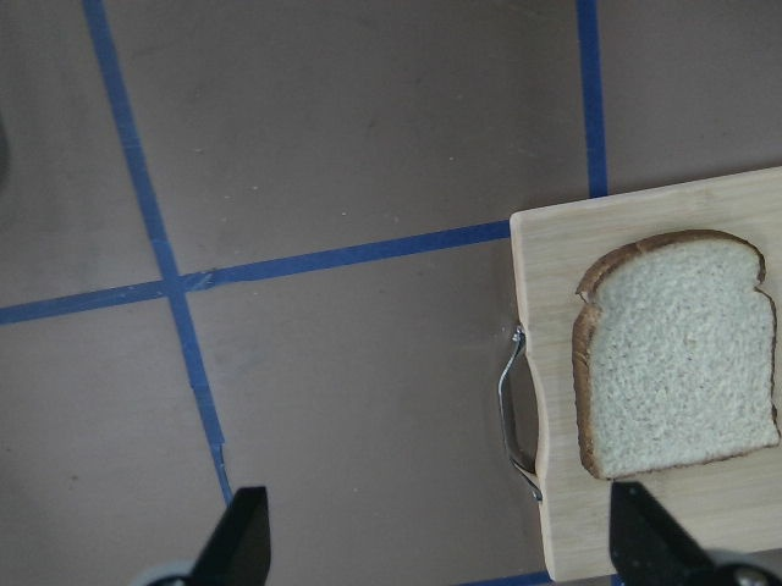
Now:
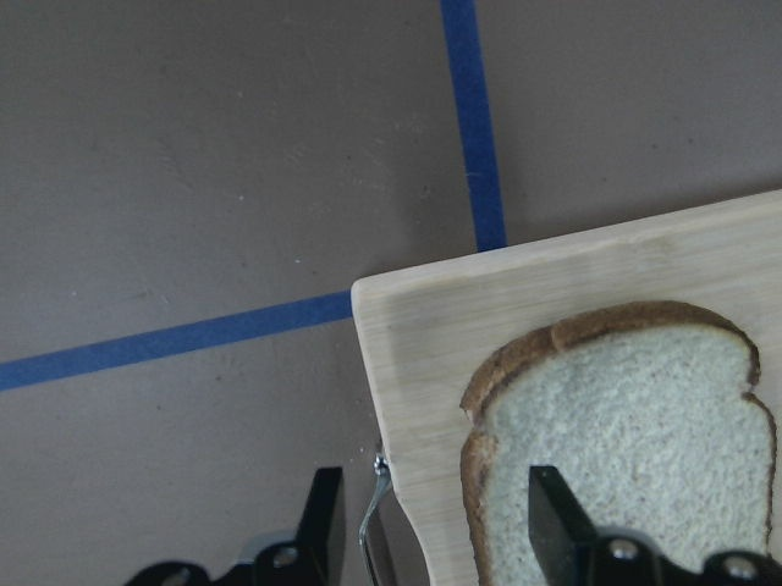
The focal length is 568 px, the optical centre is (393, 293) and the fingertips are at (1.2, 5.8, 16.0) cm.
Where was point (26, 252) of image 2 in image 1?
[321, 186]
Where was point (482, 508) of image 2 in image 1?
[588, 355]
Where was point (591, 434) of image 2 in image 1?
[659, 310]
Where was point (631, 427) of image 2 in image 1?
[684, 306]
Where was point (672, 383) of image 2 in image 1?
[711, 278]
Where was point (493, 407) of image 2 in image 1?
[601, 287]
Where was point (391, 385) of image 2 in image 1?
[533, 277]
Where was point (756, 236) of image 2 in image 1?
[764, 191]
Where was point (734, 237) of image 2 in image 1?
[750, 191]
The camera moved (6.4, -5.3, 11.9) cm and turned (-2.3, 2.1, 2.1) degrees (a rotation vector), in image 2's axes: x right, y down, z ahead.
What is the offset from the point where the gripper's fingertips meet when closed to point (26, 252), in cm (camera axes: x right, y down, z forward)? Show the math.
In image 1: (321, 186)
Lens distortion: small
Without the rotation = (321, 186) rotated by (2.3, -2.1, -2.1) degrees = (295, 165)
Parallax in x = 295 - 26 = 269 px
Pixels from centre = 295 - 393 = -98 px
Depth = (focal length * move right - pixels from centre * move ahead) / parallax = (568 * 6.4 - (-98) * 11.9) / 269 = (3635.2 - (-1166.2)) / 269 = 4801.4 / 269 = 17.8 cm
Right of the camera = (x - centre x) * depth / focal length = (26 - 393) * 17.8 / 568 = -11.5 cm
Down from the camera = (y - centre y) * depth / focal length = (252 - 293) * 17.8 / 568 = -1.3 cm
Offset = (right, down, depth) - fingertips = (-11.5, -1.3, 17.8) - (1.2, 5.8, 16.0) = (-12.7, -7.1, 1.8) cm
Is that point where the fingertips would close? no
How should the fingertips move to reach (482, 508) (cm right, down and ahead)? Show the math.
In image 1: (588, 355)
Lens distortion: small
Without the rotation = (588, 355) rotated by (2.3, -2.1, -2.1) degrees = (566, 325)
Parallax in y = 325 - 508 = -183 px
Pixels from centre = 325 - 293 = 32 px
Depth = (focal length * move down - pixels from centre * move ahead) / parallax = (568 * (-5.3) - 32 * 11.9) / (-183) = (-3010.4 - 380.8) / (-183) = -3391.2 / (-183) = 18.5 cm
Right of the camera = (x - centre x) * depth / focal length = (482 - 393) * 18.5 / 568 = 2.9 cm
Down from the camera = (y - centre y) * depth / focal length = (508 - 293) * 18.5 / 568 = 7.0 cm
Offset = (right, down, depth) - fingertips = (2.9, 7.0, 18.5) - (1.2, 5.8, 16.0) = (1.7, 1.2, 2.5) cm
Is that point where the fingertips would close? no
